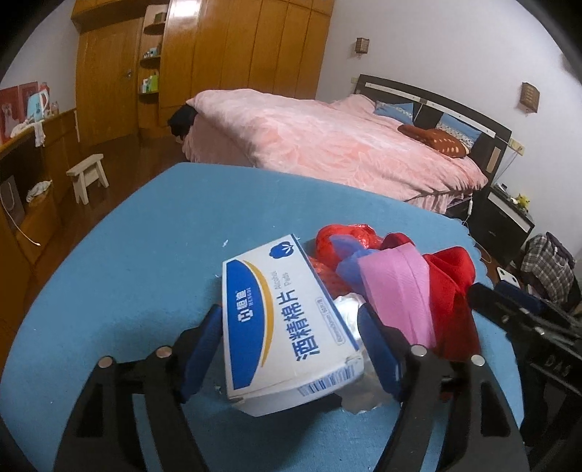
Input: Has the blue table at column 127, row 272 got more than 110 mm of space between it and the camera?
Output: Yes.
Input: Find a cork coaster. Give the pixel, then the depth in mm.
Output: I can't see the cork coaster here.
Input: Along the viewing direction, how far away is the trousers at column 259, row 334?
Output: This photo doesn't show any trousers.
